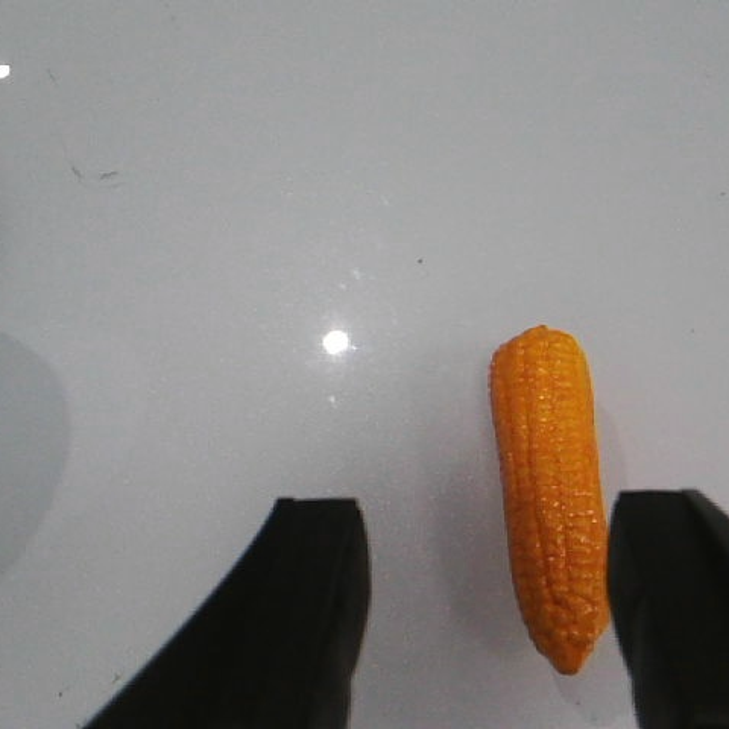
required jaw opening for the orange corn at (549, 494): 3.9 cm
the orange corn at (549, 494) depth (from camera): 28.0 cm
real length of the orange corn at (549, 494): 13.6 cm
